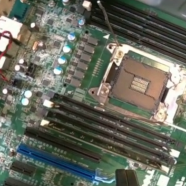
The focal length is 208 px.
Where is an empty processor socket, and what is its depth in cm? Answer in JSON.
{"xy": [137, 80], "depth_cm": 24.1}
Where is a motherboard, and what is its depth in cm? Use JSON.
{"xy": [66, 61], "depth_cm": 23.6}
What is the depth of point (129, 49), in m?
0.24
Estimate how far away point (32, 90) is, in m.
0.23
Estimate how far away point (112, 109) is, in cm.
23.9
